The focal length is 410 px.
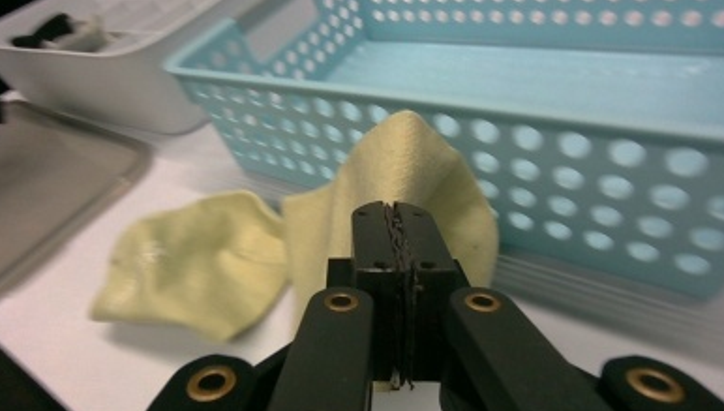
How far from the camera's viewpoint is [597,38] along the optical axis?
28.8cm

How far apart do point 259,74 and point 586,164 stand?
0.225 meters

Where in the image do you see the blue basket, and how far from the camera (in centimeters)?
[558,162], 14.6 centimeters

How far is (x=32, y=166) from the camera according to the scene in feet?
1.175

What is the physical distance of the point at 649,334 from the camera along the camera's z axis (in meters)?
0.156

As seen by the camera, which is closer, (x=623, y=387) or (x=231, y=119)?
(x=623, y=387)

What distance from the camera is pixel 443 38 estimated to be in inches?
13.68

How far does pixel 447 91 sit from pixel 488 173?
149 mm

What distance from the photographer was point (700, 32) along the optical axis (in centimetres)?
25.8

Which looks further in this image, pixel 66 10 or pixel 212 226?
pixel 66 10

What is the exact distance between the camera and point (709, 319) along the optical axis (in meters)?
0.156

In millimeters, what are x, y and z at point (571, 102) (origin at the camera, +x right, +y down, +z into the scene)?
(131, -65, 259)

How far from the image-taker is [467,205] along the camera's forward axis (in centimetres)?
15.0

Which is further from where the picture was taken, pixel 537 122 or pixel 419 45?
pixel 419 45

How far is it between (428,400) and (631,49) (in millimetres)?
271

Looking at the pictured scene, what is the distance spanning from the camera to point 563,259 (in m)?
0.184

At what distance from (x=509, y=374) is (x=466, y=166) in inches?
3.92

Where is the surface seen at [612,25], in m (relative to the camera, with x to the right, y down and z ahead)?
(0.169, -0.122, 0.278)
